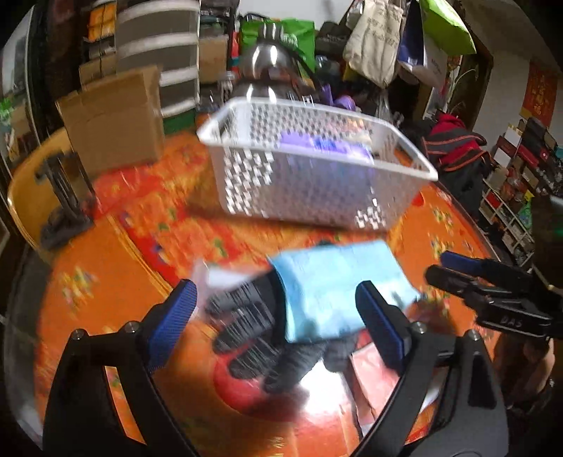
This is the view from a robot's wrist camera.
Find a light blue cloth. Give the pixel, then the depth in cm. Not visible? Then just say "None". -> (330, 287), 17.8 centimetres
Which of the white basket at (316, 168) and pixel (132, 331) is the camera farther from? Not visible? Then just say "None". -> white basket at (316, 168)
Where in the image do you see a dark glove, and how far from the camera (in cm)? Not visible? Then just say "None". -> (246, 327), 18.0 centimetres
